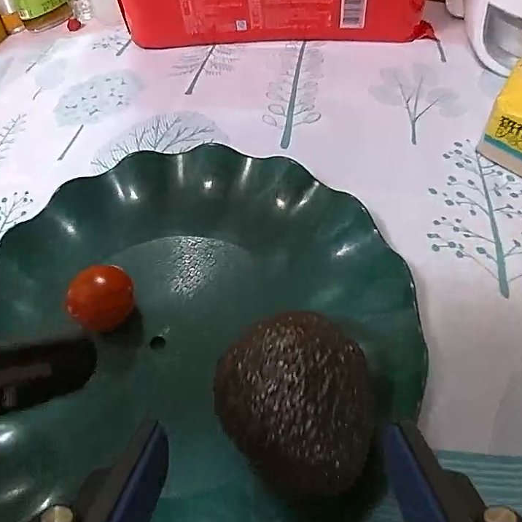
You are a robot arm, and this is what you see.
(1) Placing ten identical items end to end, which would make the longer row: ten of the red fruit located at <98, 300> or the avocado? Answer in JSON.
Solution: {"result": "the avocado"}
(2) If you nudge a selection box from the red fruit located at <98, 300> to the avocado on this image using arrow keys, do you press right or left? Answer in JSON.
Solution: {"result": "right"}
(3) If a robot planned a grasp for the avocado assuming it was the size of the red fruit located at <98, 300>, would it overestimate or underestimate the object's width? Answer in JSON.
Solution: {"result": "underestimate"}
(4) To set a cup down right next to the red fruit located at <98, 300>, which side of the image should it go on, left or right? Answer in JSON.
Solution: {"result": "left"}
